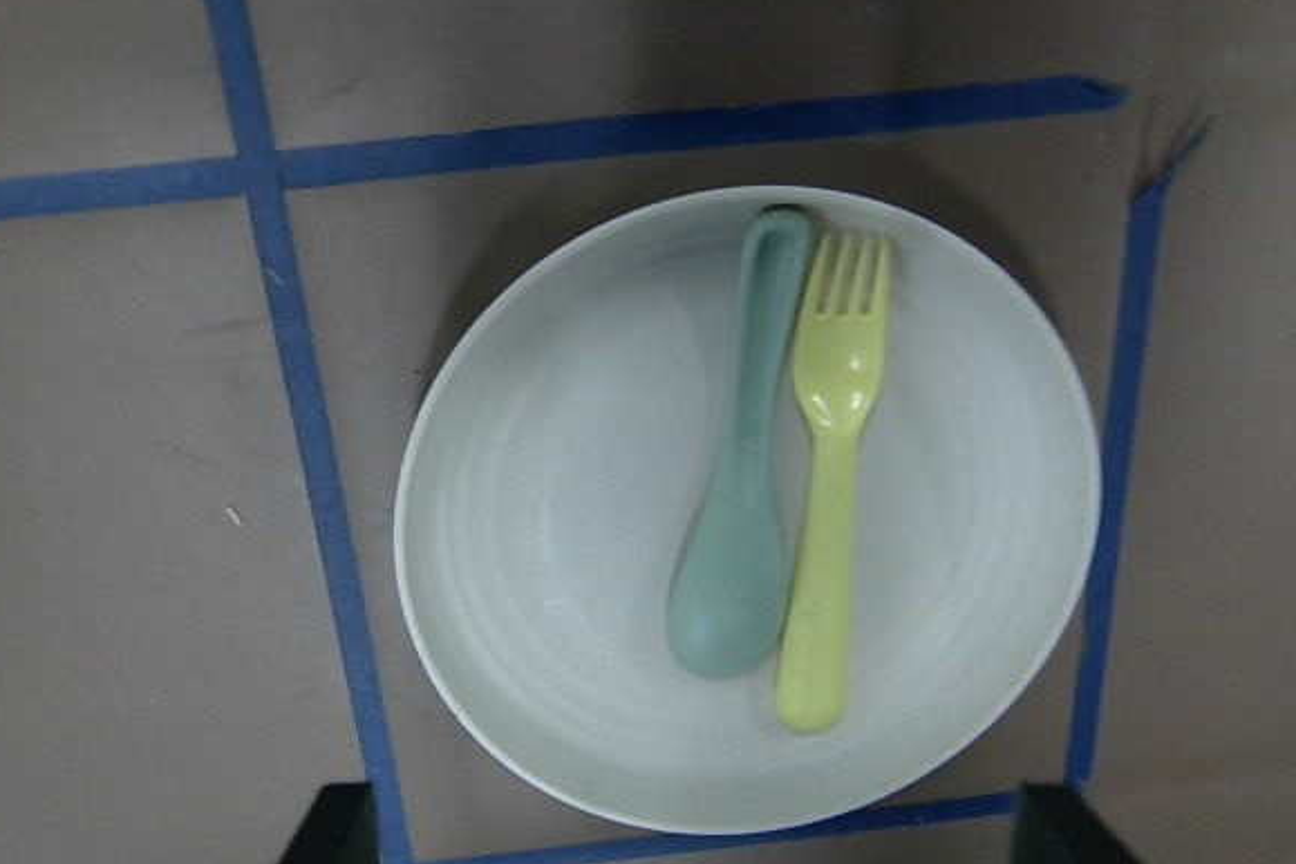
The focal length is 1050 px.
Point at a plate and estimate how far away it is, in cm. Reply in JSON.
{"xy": [567, 426], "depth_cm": 30.6}
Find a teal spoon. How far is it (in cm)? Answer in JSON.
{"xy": [730, 578], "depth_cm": 31.6}
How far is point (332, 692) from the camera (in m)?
0.34
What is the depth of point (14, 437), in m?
0.30
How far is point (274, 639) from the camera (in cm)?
33.0
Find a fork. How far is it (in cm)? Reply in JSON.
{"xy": [840, 336], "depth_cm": 28.2}
